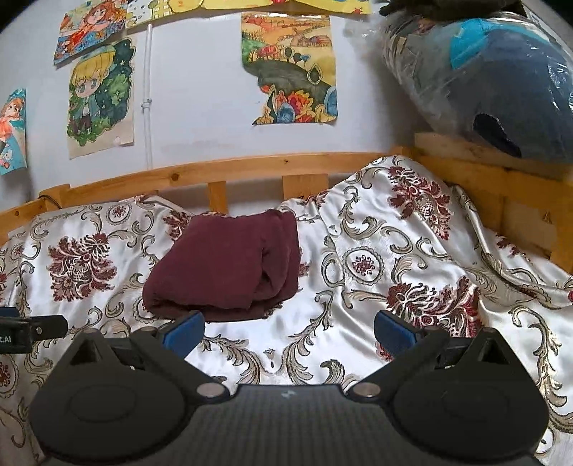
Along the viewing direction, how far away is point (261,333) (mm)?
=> Looks like 334 mm.
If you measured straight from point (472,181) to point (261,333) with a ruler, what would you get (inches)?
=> My estimate is 20.0 in.
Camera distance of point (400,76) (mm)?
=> About 522 mm from the camera.
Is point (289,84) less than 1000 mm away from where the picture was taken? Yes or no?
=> yes
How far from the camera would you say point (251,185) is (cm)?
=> Looks like 68.9 cm.
